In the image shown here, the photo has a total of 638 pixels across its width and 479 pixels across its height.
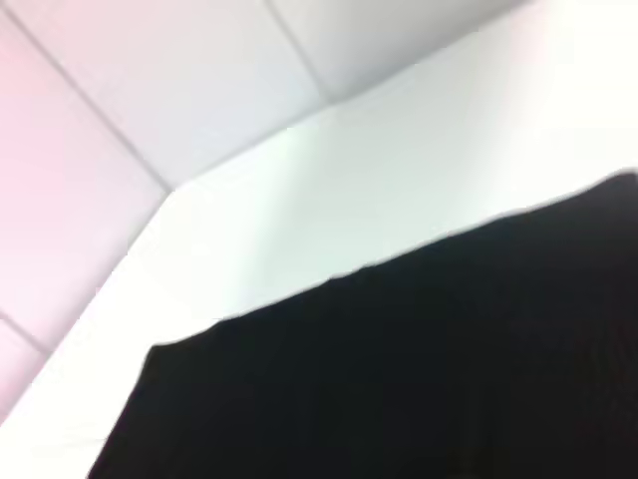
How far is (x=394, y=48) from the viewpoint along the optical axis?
89.6cm

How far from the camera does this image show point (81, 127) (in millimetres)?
1045

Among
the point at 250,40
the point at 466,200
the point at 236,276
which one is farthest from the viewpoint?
the point at 250,40

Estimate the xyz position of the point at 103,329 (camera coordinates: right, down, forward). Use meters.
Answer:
(-0.311, 0.125, 0.855)

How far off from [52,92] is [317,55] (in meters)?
0.452

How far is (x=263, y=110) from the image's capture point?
1.017m

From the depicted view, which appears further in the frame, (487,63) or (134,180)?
(134,180)

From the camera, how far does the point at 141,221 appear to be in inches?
43.19

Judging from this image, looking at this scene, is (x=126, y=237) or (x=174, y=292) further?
(x=126, y=237)

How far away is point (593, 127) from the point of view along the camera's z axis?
49.9cm

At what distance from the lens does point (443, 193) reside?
1.863ft

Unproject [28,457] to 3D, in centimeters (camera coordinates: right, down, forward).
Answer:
(-33.8, 24.7, 69.4)

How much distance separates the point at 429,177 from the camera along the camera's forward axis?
0.606 m

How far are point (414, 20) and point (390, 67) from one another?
0.251 ft

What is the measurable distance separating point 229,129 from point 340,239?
0.506m

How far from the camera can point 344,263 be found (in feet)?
1.917

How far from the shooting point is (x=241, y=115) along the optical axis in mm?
1032

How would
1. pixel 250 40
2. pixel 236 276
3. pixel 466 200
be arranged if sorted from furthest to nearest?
pixel 250 40 > pixel 236 276 > pixel 466 200

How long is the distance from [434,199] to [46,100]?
735 mm

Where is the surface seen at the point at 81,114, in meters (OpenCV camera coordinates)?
(-0.420, -0.219, 1.051)

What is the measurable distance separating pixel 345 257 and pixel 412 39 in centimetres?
43.6

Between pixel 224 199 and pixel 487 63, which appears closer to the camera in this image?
pixel 487 63

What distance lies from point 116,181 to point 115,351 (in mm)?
406
